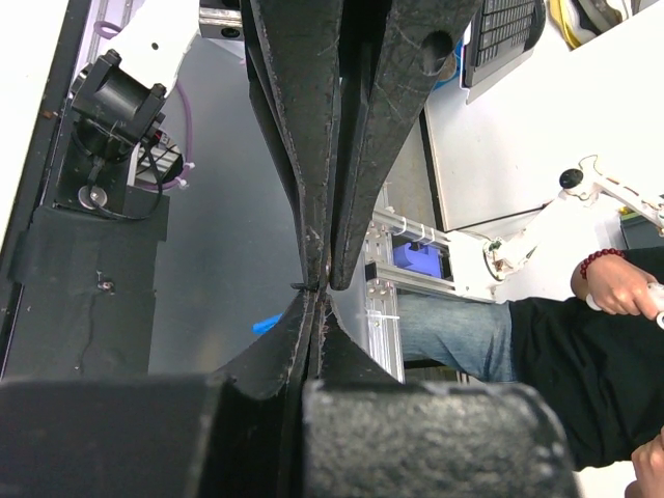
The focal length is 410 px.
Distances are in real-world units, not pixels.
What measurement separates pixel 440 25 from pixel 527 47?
788 millimetres

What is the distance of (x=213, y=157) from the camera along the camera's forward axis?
60.9 centimetres

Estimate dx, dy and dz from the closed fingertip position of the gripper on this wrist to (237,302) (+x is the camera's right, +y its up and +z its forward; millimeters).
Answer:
(-124, -50, 416)

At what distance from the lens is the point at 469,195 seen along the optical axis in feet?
7.916

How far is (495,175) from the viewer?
2296 mm

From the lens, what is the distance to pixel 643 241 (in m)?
1.678

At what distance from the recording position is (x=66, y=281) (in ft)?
1.426

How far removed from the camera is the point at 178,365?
0.488m

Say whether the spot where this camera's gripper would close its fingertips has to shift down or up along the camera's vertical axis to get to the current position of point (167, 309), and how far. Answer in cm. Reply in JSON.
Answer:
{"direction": "down", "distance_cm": 5.1}

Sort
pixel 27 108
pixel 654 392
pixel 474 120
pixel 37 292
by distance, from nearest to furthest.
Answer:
pixel 37 292, pixel 27 108, pixel 654 392, pixel 474 120

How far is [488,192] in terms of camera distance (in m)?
2.316

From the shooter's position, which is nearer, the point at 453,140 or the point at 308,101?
the point at 308,101

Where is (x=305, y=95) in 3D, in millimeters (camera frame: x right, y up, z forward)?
(-6, 36, 93)

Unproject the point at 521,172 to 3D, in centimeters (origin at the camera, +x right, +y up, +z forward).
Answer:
(102.9, 43.5, 218.0)

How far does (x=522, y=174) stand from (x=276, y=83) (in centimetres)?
236.0

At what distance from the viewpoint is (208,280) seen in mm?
545

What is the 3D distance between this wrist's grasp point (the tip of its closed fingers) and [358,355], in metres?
0.063

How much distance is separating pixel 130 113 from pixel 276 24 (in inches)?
14.80

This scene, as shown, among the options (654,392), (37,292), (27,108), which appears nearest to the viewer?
(37,292)

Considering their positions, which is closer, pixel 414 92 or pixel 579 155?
pixel 414 92

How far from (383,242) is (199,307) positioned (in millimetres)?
408

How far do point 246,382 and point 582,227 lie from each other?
216.2 centimetres

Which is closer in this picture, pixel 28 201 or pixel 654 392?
pixel 28 201

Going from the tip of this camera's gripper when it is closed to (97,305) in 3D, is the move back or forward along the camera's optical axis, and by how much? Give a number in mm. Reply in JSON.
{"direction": "forward", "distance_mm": 297}

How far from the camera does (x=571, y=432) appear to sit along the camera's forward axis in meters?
0.892

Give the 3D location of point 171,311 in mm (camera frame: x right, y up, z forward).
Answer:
(-195, -71, 501)

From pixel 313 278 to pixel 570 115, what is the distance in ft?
7.736
